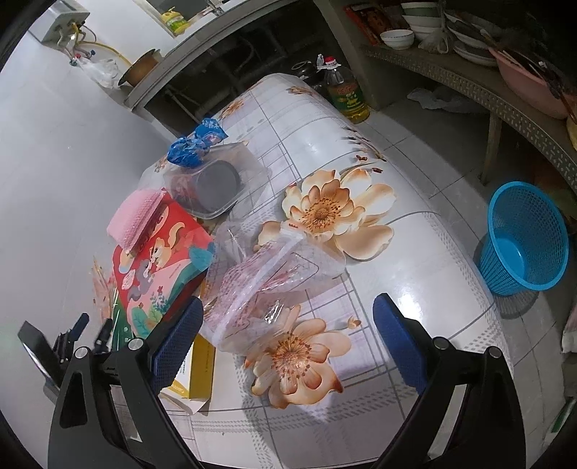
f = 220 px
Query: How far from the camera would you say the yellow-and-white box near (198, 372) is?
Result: around 0.164m
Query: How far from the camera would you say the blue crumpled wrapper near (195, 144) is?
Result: around 0.233m
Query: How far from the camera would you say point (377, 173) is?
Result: around 0.193m
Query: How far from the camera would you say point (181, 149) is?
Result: around 0.229m
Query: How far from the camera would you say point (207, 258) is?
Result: around 0.191m
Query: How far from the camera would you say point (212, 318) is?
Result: around 0.149m
